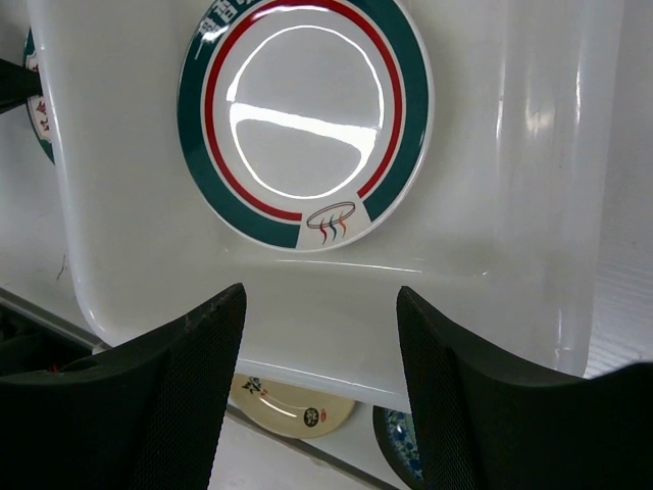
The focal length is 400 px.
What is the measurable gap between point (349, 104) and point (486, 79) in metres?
0.092

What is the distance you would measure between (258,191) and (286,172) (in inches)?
1.05

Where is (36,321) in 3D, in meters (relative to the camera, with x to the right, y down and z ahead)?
(-0.392, 0.103, 0.518)

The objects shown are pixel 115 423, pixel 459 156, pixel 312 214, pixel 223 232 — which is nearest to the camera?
pixel 115 423

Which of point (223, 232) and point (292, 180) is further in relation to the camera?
point (223, 232)

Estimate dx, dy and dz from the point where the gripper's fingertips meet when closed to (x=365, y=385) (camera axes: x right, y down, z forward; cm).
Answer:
(2.2, 5.5, 5.9)

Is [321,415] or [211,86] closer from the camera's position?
[211,86]

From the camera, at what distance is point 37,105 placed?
396 millimetres

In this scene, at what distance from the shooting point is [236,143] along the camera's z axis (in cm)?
31.4

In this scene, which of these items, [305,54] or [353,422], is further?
[353,422]

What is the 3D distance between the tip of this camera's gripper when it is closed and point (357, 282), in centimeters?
18.4

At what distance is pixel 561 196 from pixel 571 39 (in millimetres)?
95

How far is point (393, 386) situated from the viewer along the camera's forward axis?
0.202 metres

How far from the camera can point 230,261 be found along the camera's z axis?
13.77 inches

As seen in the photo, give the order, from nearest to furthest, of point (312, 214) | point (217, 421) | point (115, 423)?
point (115, 423) → point (217, 421) → point (312, 214)

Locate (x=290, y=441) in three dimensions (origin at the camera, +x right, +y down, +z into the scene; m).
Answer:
(-0.045, 0.198, 0.396)

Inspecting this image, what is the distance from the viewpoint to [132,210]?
307 mm

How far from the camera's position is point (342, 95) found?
28.4cm

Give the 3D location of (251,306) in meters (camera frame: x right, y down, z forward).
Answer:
(-0.059, 0.045, 0.279)

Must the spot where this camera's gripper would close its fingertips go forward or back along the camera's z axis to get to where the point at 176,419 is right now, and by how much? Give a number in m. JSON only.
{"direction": "back", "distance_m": 0.064}

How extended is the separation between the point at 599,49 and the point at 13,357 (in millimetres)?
649

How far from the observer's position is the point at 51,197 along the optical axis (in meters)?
0.454

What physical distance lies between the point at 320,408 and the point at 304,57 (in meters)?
0.299

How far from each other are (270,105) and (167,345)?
9.92 inches

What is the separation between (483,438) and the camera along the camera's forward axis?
6.3cm

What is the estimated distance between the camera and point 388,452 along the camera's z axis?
34.2 cm

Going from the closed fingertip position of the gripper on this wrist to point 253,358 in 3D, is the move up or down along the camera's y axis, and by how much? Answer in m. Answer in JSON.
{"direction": "down", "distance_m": 0.048}
